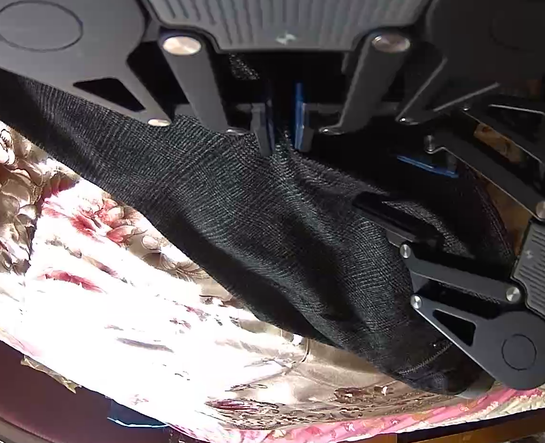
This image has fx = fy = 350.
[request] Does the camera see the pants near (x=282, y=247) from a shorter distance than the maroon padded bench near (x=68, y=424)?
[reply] Yes.
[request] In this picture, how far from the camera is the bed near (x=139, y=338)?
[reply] 49.3 centimeters, roughly.
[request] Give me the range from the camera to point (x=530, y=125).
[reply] Its depth is about 10.8 centimeters.
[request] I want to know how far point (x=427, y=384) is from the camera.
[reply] 35.2 centimeters.
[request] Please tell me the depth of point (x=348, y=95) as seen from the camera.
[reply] Around 7.9 centimeters.
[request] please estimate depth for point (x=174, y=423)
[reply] The camera is 105.2 centimeters from point (x=174, y=423).
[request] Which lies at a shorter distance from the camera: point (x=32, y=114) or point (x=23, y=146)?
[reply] Point (x=32, y=114) is in front.
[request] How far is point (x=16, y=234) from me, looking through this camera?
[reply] About 32.5 centimeters.
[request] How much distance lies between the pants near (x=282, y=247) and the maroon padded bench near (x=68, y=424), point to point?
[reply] Close to 203.9 centimeters.
